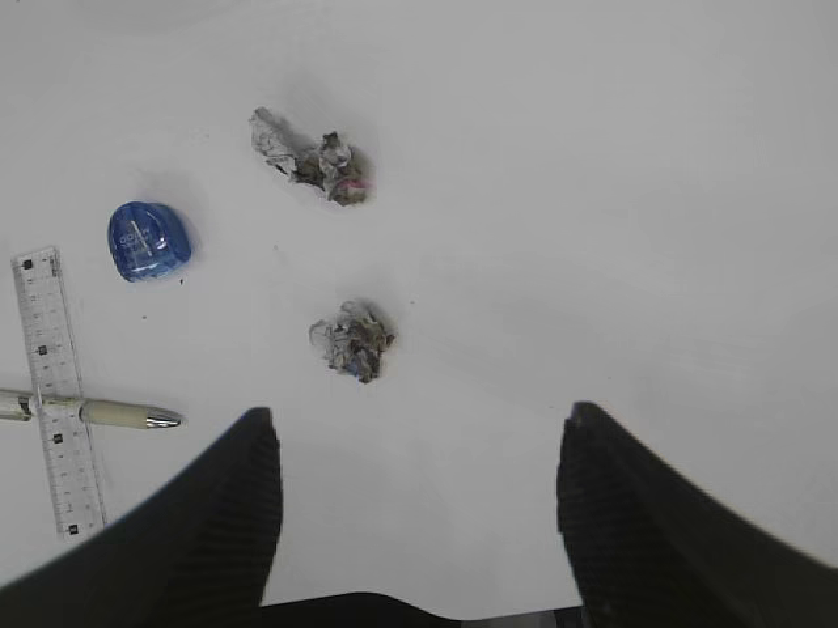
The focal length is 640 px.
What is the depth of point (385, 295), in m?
0.340
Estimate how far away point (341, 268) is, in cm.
34.3
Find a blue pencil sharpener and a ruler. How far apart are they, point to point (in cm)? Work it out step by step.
Blue pencil sharpener: at (147, 234), depth ≈ 33.8 cm
Ruler: at (54, 365), depth ≈ 36.7 cm
Difference across the image ≈ 9.7 cm
Depth difference = 36.7 - 33.8 = 2.9 cm
Straight-line distance = √(difference across the image² + depth difference²) = √(9.7² + 2.9²) = 10.1 cm
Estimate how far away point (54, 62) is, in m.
0.359
